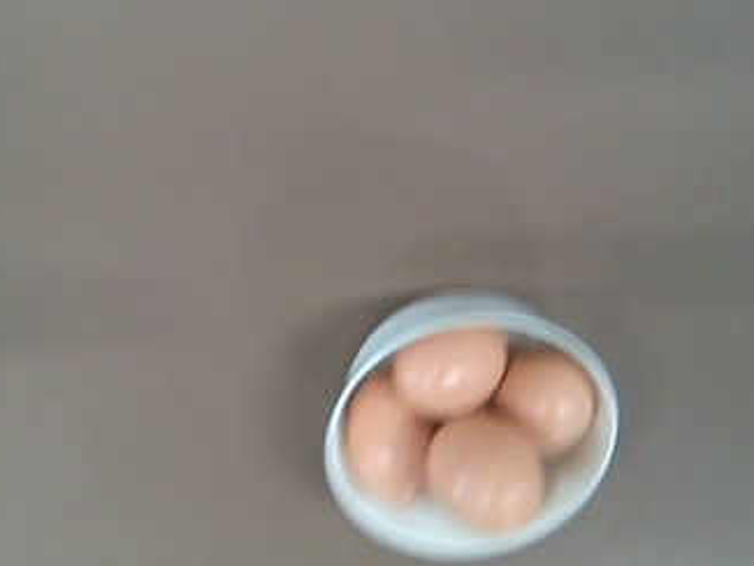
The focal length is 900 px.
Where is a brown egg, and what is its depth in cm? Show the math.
Position in the image: (486, 472)
Edges: (486, 411), (486, 530)
Span in pixels = 530 - 411 = 119 px
Real span ≈ 4.6 cm
Depth = focal length * real span / span in pixels = 900 * 4.6 / 119 = 34.8 cm
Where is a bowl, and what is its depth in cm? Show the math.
Position in the image: (423, 530)
Edges: (411, 553), (533, 308)
Span in pixels = sqrt((533 - 411)^2 + (553 - 308)^2) = 274 px
Real span ≈ 12.1 cm
Depth = focal length * real span / span in pixels = 900 * 12.1 / 274 = 39.7 cm
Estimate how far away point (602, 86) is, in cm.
34.5
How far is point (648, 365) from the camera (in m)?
0.402
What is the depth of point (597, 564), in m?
0.455
